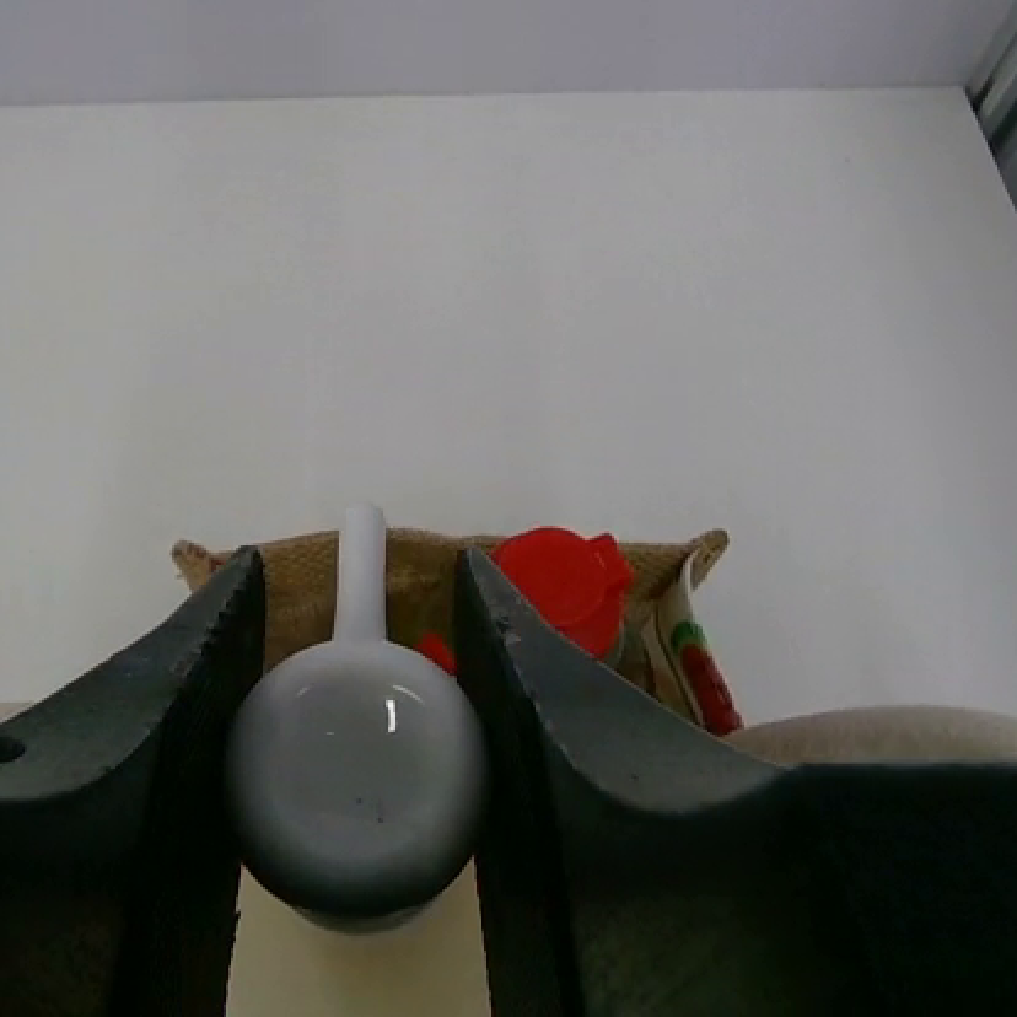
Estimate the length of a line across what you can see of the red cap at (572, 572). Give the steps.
True span ≈ 2.6 cm
Endpoints: (531, 531), (620, 620)
Apparent span = √((620 − 531)² + (620 − 531)²) = 126 px
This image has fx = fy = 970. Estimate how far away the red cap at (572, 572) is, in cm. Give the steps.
Depth = focal length × true span / apparent span = 970 × 2.6 / 126 = 20.0 cm
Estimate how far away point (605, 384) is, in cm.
44.6
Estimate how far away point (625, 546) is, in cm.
23.6
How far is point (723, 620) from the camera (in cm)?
38.6
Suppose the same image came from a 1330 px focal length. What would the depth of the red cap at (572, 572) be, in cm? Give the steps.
Depth = focal length × true span / apparent span = 1330 × 2.6 / 126 = 27.4 cm
